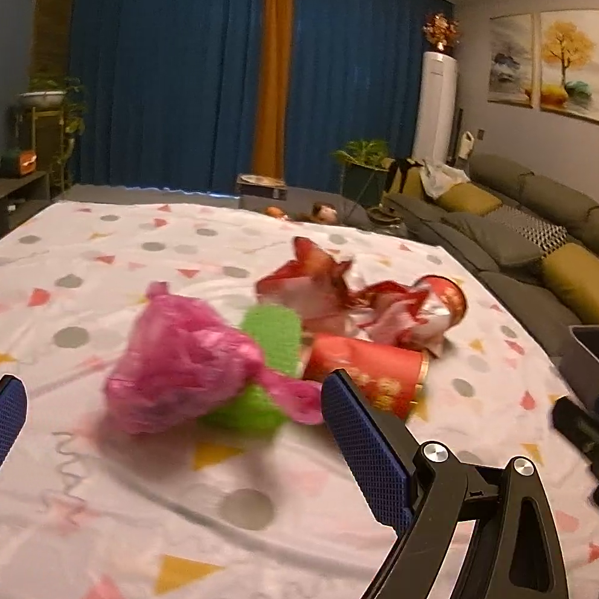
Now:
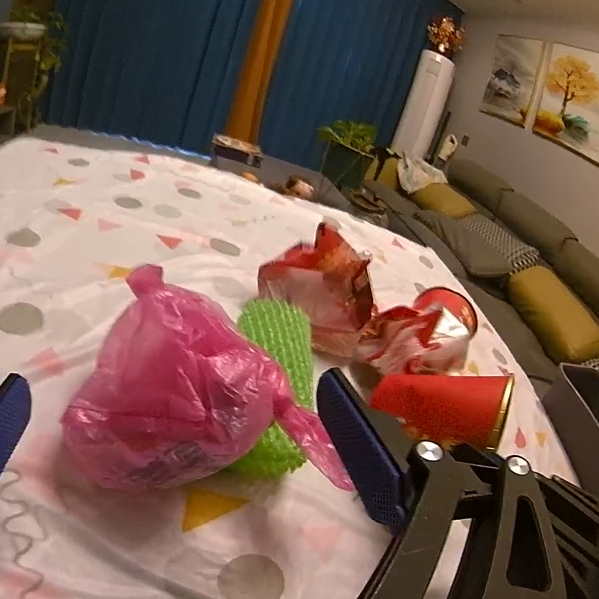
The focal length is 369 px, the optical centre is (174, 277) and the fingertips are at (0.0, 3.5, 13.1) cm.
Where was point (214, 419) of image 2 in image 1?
[198, 369]
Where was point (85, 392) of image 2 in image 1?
[118, 370]
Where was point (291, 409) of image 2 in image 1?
[263, 369]
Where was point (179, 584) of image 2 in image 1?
[188, 508]
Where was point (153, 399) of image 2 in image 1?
[160, 364]
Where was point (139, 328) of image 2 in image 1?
[150, 321]
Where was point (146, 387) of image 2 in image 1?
[156, 358]
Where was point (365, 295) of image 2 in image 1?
[342, 285]
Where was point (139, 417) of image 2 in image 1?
[153, 378]
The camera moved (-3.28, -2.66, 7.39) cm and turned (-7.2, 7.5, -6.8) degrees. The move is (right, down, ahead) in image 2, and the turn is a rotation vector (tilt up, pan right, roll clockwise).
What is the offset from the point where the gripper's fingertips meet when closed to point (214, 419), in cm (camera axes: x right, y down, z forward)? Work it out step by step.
Same point in image 1: (198, 369)
Lens distortion: small
With the camera's turn undone = (198, 369) rotated by (7.2, -7.5, 6.8) degrees = (142, 320)
Shift in y = 320 - 419 = -99 px
Pixels from centre = 320 - 277 = 43 px
Depth = (focal length · move down - pixels from centre · move ahead) / shift = (369 · (-2.66) - 43 · 7.39) / (-99) = (-981.54 - 317.77) / (-99) = -1299.31 / (-99) = 13.1 cm
Right of the camera ≈ 1.5 cm
Down from the camera ≈ 5.3 cm
Offset = (right, down, depth) - fingertips = (1.5, 5.3, 13.1) - (0.0, 3.5, 13.1) = (1.5, 1.8, 0.0) cm
Between the fingers? maybe
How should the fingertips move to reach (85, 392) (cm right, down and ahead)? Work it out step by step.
Same point in image 1: (118, 370)
Lens distortion: small
With the camera's turn undone = (118, 370) rotated by (7.2, -7.5, 6.8) degrees = (61, 314)
Shift in y = 314 - 392 = -78 px
Pixels from centre = 314 - 277 = 37 px
Depth = (focal length · move down - pixels from centre · move ahead) / shift = (369 · (-2.66) - 37 · 7.39) / (-78) = (-981.54 - 273.43) / (-78) = -1254.97 / (-78) = 16.1 cm
Right of the camera ≈ -4.1 cm
Down from the camera ≈ 5.4 cm
Offset = (right, down, depth) - fingertips = (-4.1, 5.4, 16.1) - (0.0, 3.5, 13.1) = (-4.1, 1.9, 3.0) cm
Between the fingers? no
